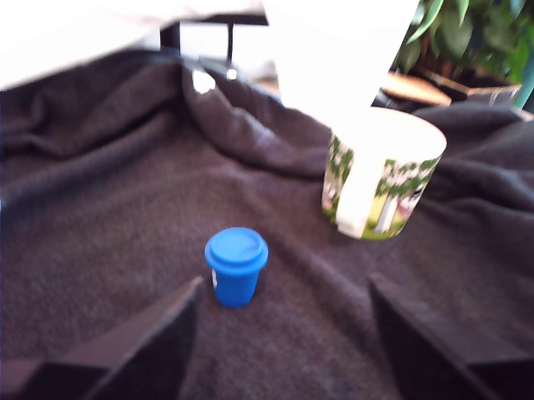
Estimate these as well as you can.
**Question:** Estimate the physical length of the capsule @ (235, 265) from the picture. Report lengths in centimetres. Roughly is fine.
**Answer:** 5 cm

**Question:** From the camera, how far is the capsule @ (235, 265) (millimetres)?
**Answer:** 200 mm

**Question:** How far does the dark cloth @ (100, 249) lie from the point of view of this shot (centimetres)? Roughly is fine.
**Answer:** 25 cm

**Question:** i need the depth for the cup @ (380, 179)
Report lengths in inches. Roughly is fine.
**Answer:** 10 in

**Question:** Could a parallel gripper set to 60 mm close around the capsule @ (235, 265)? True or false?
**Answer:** True

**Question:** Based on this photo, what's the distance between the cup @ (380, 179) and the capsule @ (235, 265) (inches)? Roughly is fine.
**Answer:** 5 in

